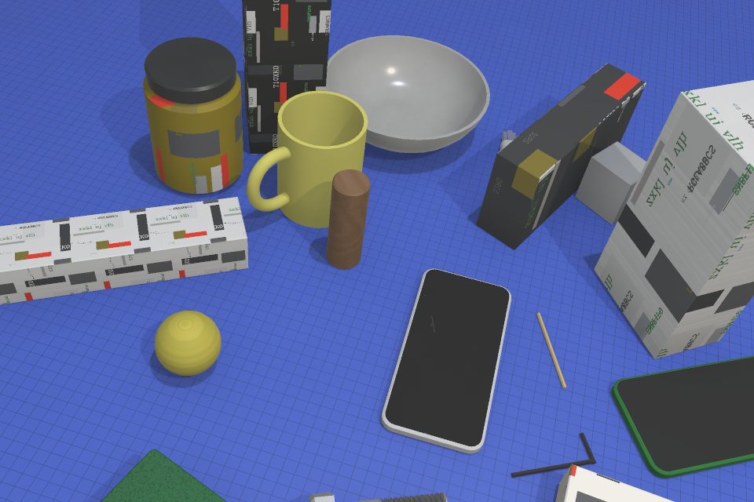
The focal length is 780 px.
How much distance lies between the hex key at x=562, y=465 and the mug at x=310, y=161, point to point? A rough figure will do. 0.28m.
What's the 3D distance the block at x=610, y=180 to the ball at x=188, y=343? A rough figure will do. 0.37m.
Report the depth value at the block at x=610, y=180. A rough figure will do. 0.66m.
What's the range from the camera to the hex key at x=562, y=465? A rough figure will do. 0.52m.
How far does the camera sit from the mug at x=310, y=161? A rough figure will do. 0.59m.
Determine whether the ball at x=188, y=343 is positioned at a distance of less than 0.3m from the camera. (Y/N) N.
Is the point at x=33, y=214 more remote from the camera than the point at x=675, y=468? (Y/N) Y.
